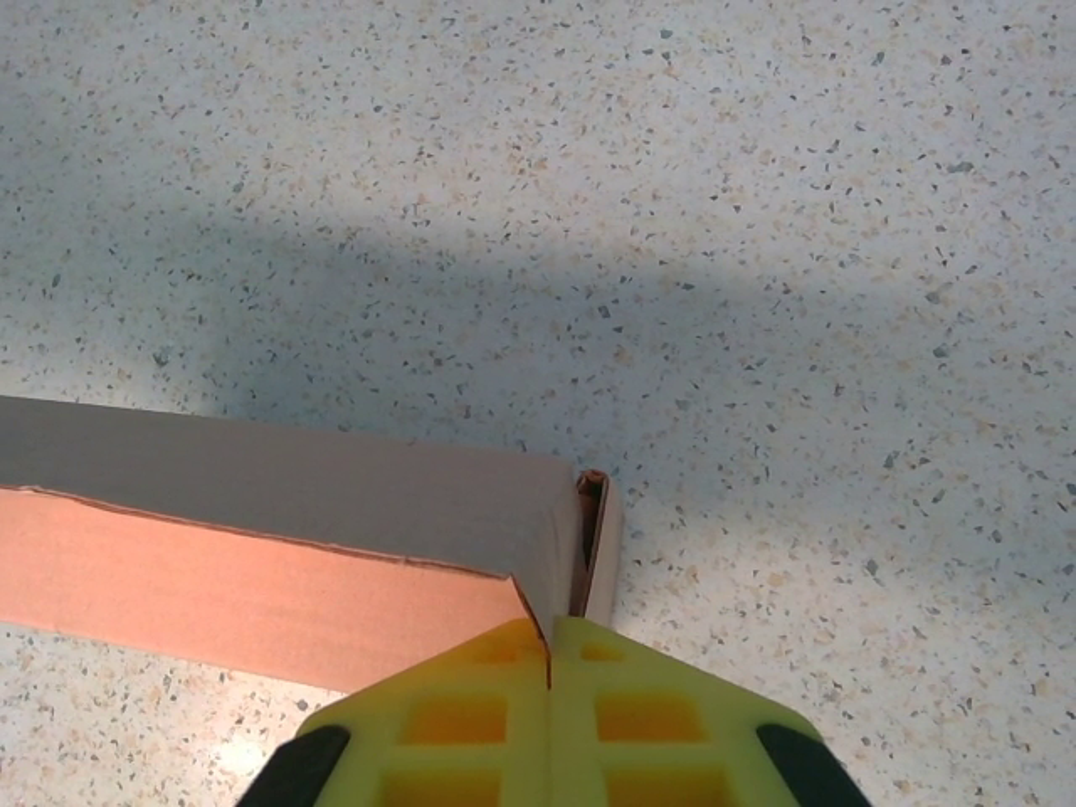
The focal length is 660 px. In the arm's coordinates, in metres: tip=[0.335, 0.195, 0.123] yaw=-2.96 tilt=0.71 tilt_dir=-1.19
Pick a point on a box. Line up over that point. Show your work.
Box: at (323, 559)
Spot straight below the gripper: (611, 606)
Offset right in the picture ≈ -0.032 m
Offset up in the picture ≈ 0.013 m
Picture right, in the arm's axes = (cos(yaw), sin(yaw)) = (cos(-2.96), sin(-2.96)) = (-0.984, -0.181)
Picture up, in the arm's axes = (-sin(yaw), cos(yaw)) = (0.181, -0.984)
Move = offset right · picture right + offset up · picture up = -0.032 · (-0.984, -0.181) + 0.013 · (0.181, -0.984) = (0.034, -0.007) m
Target = tip + move = (0.335, 0.195) + (0.034, -0.007) = (0.369, 0.188) m
Length of the move = √(0.034² + (-0.007)²) = 0.035 m
Lined up to begin with (within 0.02 m)? 0.035 ≥ 0.02, so no
